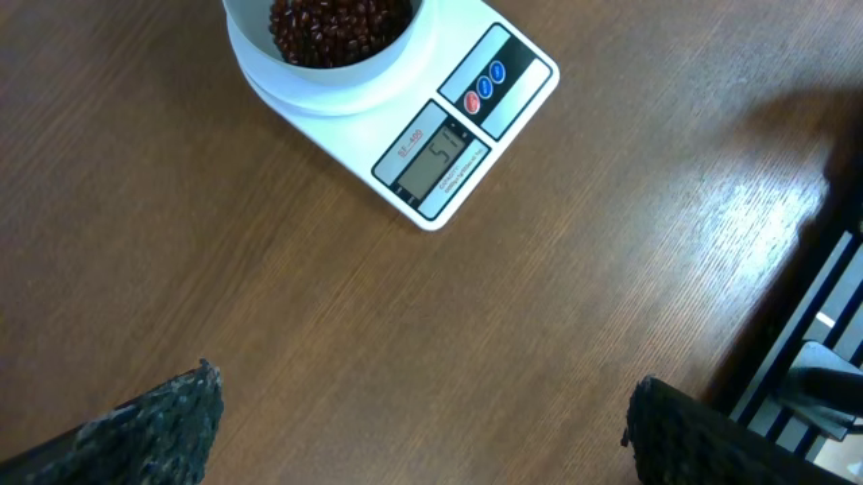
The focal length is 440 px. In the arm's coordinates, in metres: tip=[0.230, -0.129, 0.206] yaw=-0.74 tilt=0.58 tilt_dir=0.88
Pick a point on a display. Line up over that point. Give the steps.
Display: at (441, 152)
Where the gripper would land: (441, 327)
Offset right in the picture ≈ -0.001 m
Offset up in the picture ≈ 0.121 m
Picture right, in the arm's axes = (cos(yaw), sin(yaw)) = (cos(-0.74), sin(-0.74)) = (0.738, -0.674)
Picture up, in the arm's axes = (-sin(yaw), cos(yaw)) = (0.674, 0.738)
Move = offset right × picture right + offset up × picture up = -0.001 × (0.738, -0.674) + 0.121 × (0.674, 0.738) = (0.081, 0.090) m
Goal = tip + move = (0.230, -0.129) + (0.081, 0.090) = (0.311, -0.039) m
Length of the move = √(0.081² + 0.090²) = 0.121 m
Lined up before the move (within 0.02 m)? 0.121 ≥ 0.02, so no
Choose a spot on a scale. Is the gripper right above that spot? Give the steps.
Scale: at (418, 123)
Where the gripper would land: (441, 327)
Offset right in the picture ≈ -0.016 m
Offset up in the picture ≈ 0.141 m
Picture right, in the arm's axes = (cos(yaw), sin(yaw)) = (cos(-0.74), sin(-0.74)) = (0.738, -0.674)
Picture up, in the arm's axes = (-sin(yaw), cos(yaw)) = (0.674, 0.738)
Move = offset right × picture right + offset up × picture up = -0.016 × (0.738, -0.674) + 0.141 × (0.674, 0.738) = (0.083, 0.115) m
Goal = tip + move = (0.230, -0.129) + (0.083, 0.115) = (0.313, -0.014) m
Length of the move = √(0.083² + 0.115²) = 0.142 m
Lined up (within 0.02 m)? 0.142 ≥ 0.02, so no
